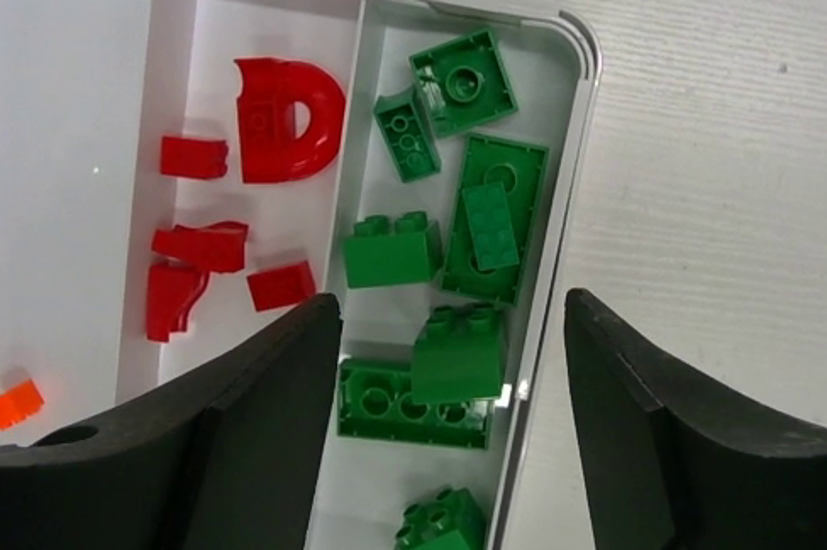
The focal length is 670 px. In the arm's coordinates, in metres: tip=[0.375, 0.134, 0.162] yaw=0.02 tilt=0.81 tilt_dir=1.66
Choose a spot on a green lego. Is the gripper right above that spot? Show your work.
Green lego: pixel (461, 75)
Where the gripper would land: (482, 253)
Gap right in the image ≈ -0.008 m
Gap up in the image ≈ 0.066 m
Image right, in the arm's axes = (cos(yaw), sin(yaw)) = (cos(0.02), sin(0.02)) = (1.000, 0.020)
Image up, in the arm's axes = (-sin(yaw), cos(yaw)) = (-0.020, 1.000)
Move = gap right × image right + gap up × image up = -0.008 × (1.000, 0.020) + 0.066 × (-0.020, 1.000) = (-0.009, 0.066) m
New position = tip + move = (0.375, 0.134) + (-0.009, 0.066) = (0.366, 0.200) m
Length of the move = √((-0.009)² + 0.066²) = 0.067 m
Lined up (within 0.02 m)? 0.067 ≥ 0.02, so no
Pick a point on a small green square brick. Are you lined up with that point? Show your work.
Small green square brick: pixel (483, 202)
Where the gripper would land: (482, 253)
Gap right in the image ≈ 0.000 m
Gap up in the image ≈ 0.019 m
Image right, in the arm's axes = (cos(yaw), sin(yaw)) = (cos(0.02), sin(0.02)) = (1.000, 0.020)
Image up, in the arm's axes = (-sin(yaw), cos(yaw)) = (-0.020, 1.000)
Move = gap right × image right + gap up × image up = 0.000 × (1.000, 0.020) + 0.019 × (-0.020, 1.000) = (0.000, 0.019) m
New position = tip + move = (0.375, 0.134) + (0.000, 0.019) = (0.375, 0.153) m
Length of the move = √(0.000² + 0.019²) = 0.019 m
Lined up (within 0.02 m)? 0.019 < 0.02, so yes
